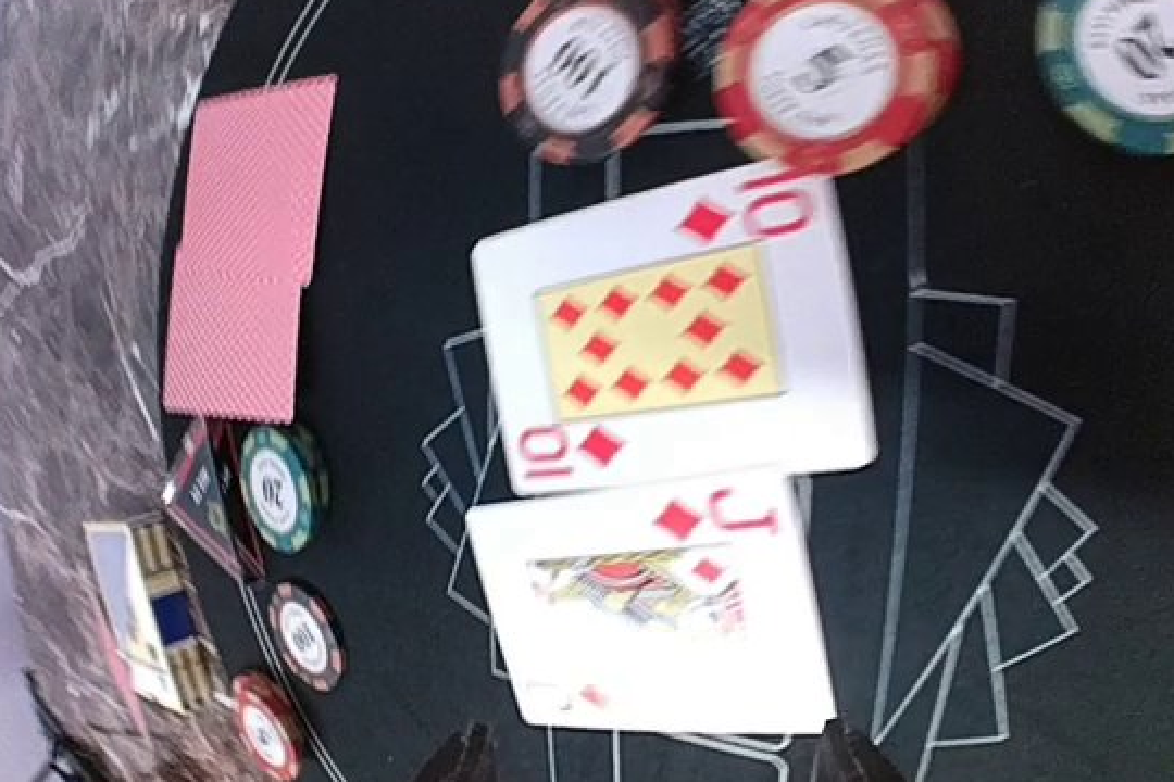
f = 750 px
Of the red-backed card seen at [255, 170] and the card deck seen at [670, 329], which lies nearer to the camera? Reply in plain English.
The card deck is closest.

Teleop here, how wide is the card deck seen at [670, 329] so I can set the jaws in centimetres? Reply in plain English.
About 6.1 centimeters, judging by the image.

